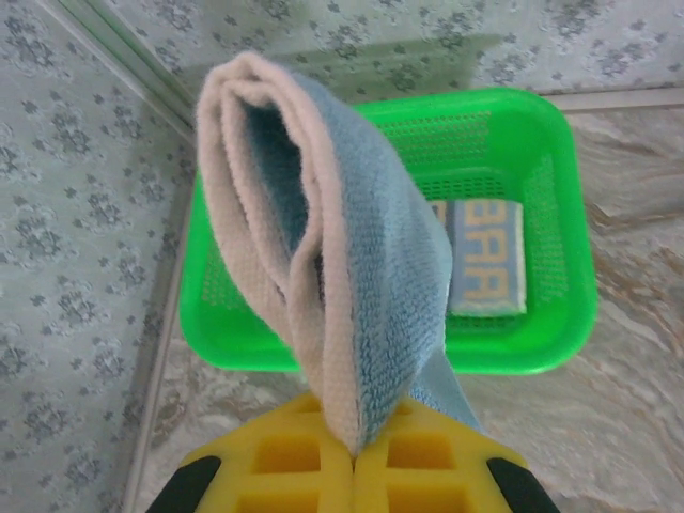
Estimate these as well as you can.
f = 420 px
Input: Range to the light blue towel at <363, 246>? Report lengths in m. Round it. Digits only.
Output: 0.07
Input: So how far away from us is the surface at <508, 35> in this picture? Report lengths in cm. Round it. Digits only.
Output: 43
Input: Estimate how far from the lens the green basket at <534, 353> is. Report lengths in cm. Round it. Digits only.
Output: 33
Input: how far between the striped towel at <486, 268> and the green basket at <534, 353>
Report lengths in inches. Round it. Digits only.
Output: 4
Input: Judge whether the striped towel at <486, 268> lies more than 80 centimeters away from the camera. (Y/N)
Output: N
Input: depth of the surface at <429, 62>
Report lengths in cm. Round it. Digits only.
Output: 48
